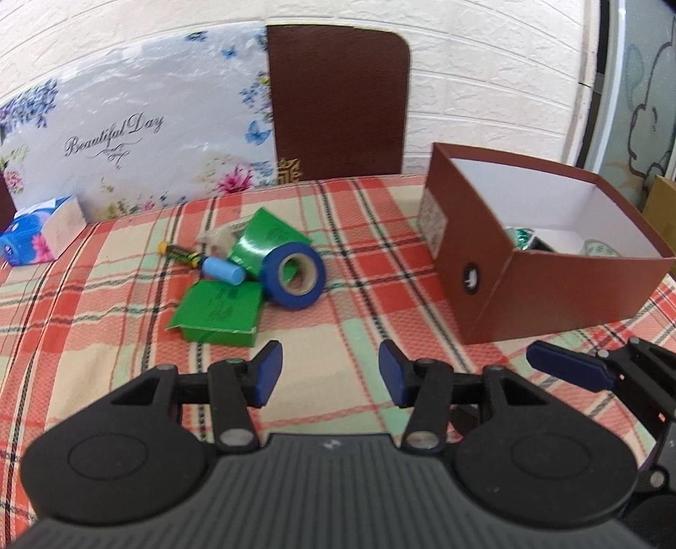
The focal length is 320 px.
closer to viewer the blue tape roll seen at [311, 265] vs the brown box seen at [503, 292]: The brown box
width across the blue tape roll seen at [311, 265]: 5.9 cm
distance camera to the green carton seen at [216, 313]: 24.7 cm
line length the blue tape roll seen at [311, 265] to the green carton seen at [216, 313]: 9.3 cm
